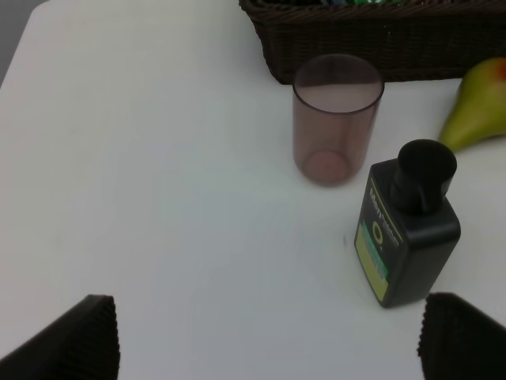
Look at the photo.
fingertips → the pump bottle - 17.7 cm.
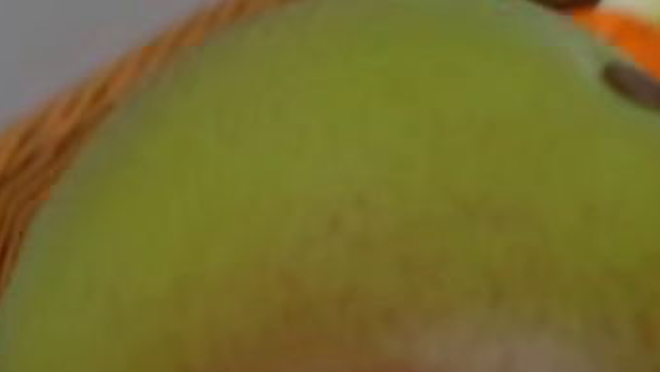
fingertips → the green-red pear @ (435,270) - 5.1 cm.
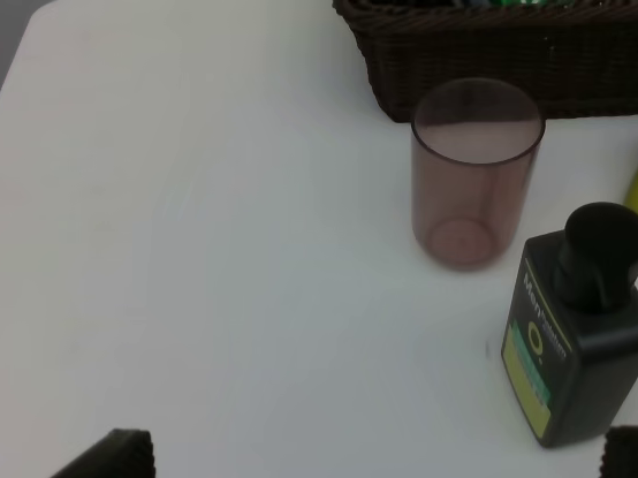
fingertips → the dark basket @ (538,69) - 36.8 cm.
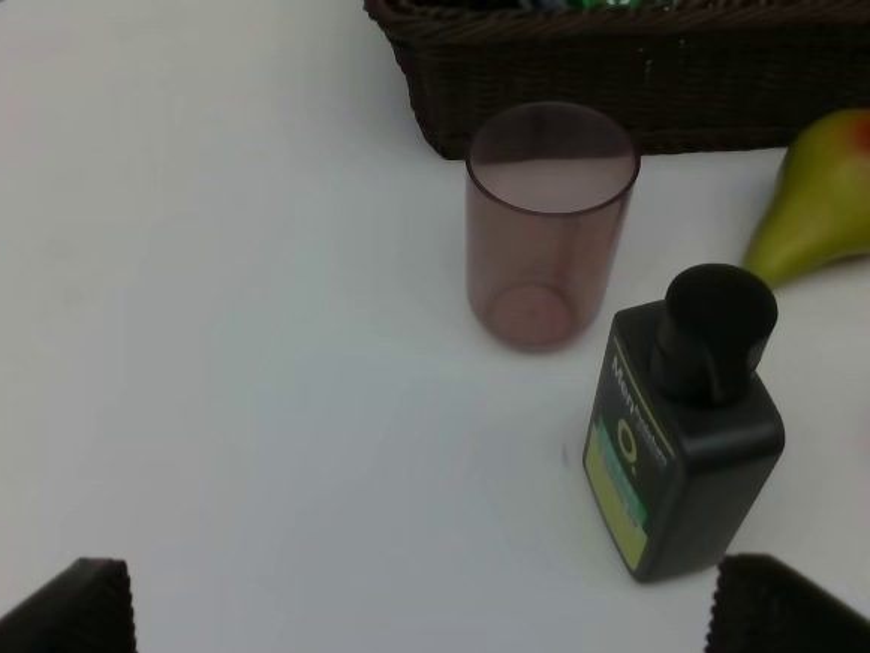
fingertips → the pear - 34.5 cm.
